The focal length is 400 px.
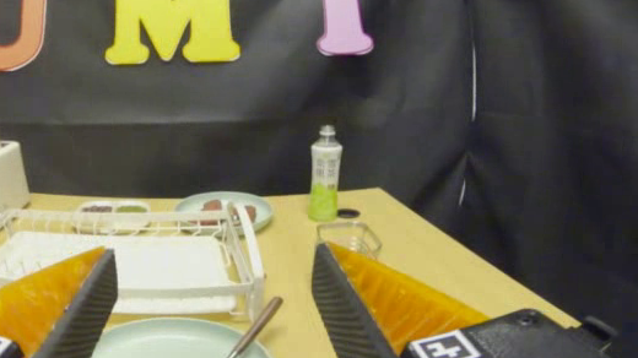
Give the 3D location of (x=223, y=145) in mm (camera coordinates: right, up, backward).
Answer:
(-242, 97, -989)

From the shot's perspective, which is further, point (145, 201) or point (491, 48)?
point (491, 48)

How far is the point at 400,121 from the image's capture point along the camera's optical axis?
43.87 inches

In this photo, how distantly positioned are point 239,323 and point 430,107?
35.60 inches

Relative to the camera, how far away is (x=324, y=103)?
3.404 feet

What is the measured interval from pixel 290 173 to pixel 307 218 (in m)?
0.273

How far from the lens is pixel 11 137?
0.794 metres

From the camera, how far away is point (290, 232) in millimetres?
753

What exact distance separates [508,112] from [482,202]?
0.321 m

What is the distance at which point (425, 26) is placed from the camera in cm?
106.0

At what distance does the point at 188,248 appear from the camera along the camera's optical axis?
613 millimetres

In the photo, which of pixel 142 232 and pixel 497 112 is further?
pixel 497 112

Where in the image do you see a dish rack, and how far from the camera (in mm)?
(169,266), 550 mm

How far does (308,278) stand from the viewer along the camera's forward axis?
583 millimetres

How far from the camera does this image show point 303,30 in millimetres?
960

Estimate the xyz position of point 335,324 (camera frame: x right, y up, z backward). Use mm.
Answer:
(9, -59, -130)

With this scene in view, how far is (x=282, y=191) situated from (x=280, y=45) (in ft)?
1.454

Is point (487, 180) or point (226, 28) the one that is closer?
point (226, 28)
